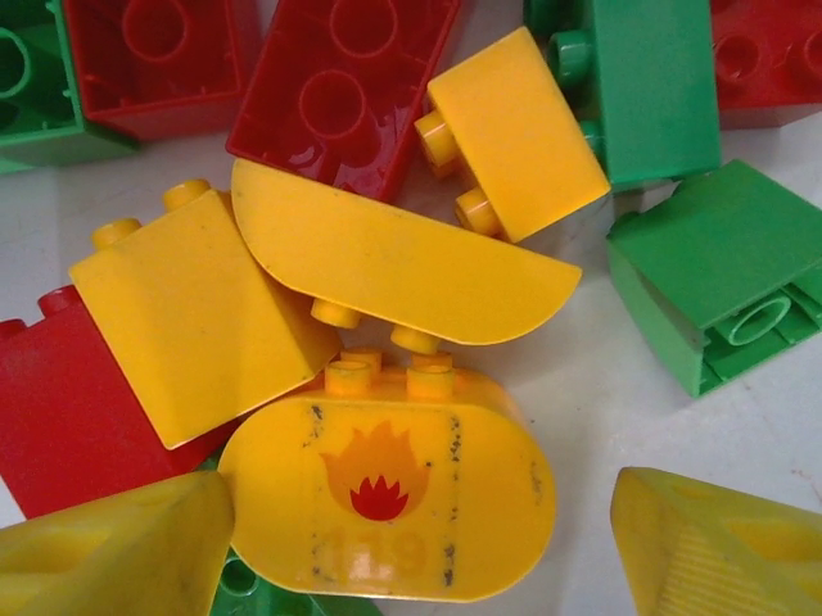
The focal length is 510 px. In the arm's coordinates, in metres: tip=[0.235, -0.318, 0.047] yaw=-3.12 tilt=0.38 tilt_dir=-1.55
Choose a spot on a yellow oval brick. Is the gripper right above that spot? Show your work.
Yellow oval brick: pixel (384, 494)
Going straight down, the gripper lands at: (420, 495)
Offset right in the picture: about -0.007 m
Offset up in the picture: about 0.000 m
Picture right, in the arm's axes = (cos(yaw), sin(yaw)) = (cos(-3.12), sin(-3.12)) = (-1.000, -0.022)
Picture up, in the arm's axes = (-sin(yaw), cos(yaw)) = (0.022, -1.000)
Move = offset right * picture right + offset up * picture up = -0.007 * (-1.000, -0.022) + 0.000 * (0.022, -1.000) = (0.007, 0.000) m
Target = tip + move = (0.235, -0.318) + (0.007, 0.000) = (0.242, -0.318) m
Distance to move = sqrt(0.007^2 + 0.000^2) = 0.007 m
Lined up (within 0.02 m)? 0.007 < 0.02, so yes
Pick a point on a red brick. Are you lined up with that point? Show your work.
Red brick: pixel (353, 84)
Going straight down, the gripper lands at: (420, 495)
Offset right in the picture: about -0.010 m
Offset up in the picture: about 0.075 m
Picture right, in the arm's axes = (cos(yaw), sin(yaw)) = (cos(-3.12), sin(-3.12)) = (-1.000, -0.022)
Picture up, in the arm's axes = (-sin(yaw), cos(yaw)) = (0.022, -1.000)
Move = offset right * picture right + offset up * picture up = -0.010 * (-1.000, -0.022) + 0.075 * (0.022, -1.000) = (0.012, -0.075) m
Target = tip + move = (0.235, -0.318) + (0.012, -0.075) = (0.247, -0.393) m
Distance to move = sqrt(0.012^2 + (-0.075)^2) = 0.076 m
Lined up (within 0.02 m)? 0.076 >= 0.02, so no
